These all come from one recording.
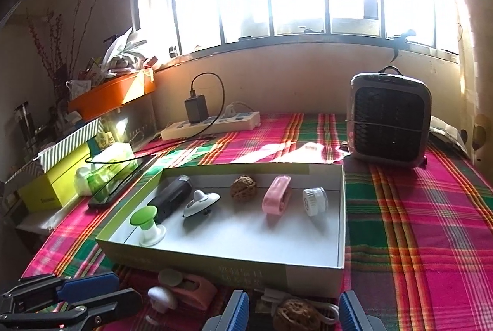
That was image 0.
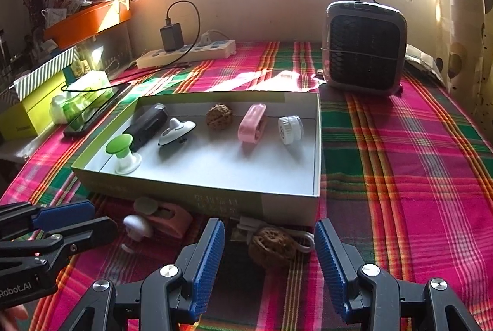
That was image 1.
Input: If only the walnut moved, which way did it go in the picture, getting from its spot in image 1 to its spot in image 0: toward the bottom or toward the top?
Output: toward the bottom
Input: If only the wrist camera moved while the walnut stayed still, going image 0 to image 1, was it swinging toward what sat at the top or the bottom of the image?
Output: the bottom
